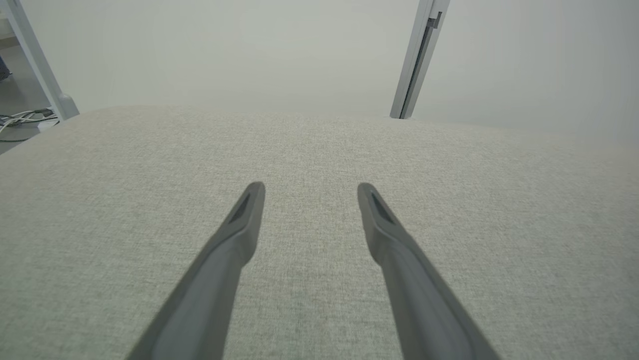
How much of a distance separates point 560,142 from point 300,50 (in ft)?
1.814

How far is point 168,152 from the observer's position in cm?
27.5

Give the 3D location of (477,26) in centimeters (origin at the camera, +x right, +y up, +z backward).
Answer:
(37.8, 34.7, -56.5)

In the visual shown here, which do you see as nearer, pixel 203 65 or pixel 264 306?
pixel 264 306

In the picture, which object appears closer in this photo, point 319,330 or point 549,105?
point 319,330

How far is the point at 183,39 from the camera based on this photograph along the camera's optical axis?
611 mm

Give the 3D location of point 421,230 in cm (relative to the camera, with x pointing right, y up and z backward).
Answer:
(8.4, -4.8, -19.9)

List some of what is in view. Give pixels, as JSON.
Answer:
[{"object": "floor", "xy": [25, 91]}]

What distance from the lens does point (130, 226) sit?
7.43 inches

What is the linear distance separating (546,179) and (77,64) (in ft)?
3.549

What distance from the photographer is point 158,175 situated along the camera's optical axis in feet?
0.785

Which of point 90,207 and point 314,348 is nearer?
point 314,348

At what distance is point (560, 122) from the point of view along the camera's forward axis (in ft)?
2.253

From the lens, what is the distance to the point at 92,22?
0.594 m

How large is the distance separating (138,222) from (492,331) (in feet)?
0.865

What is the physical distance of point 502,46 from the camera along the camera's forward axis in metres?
0.586

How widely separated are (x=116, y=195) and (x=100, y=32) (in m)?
0.676

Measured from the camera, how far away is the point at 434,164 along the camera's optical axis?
0.274 meters
